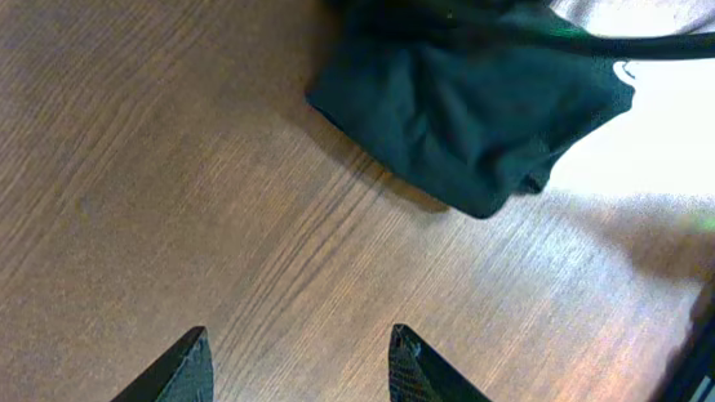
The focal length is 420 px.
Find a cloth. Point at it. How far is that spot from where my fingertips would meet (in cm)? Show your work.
Where the fingertips would meet: at (299, 347), depth ≈ 9.5 cm
Cloth: at (466, 110), depth ≈ 31.5 cm
Ahead = object depth - fingertip depth = 31.5 - 9.5 = 22.0 cm
Right of the fingertips ≈ 12.3 cm
Down from the fingertips ≈ -10.1 cm
Straight-line distance = √(ahead² + right² + down²) = √(22.0² + 12.3² + (-10.1)²) = 27.2 cm
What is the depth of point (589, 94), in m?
0.335
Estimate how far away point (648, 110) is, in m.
0.351
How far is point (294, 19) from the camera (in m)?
0.292
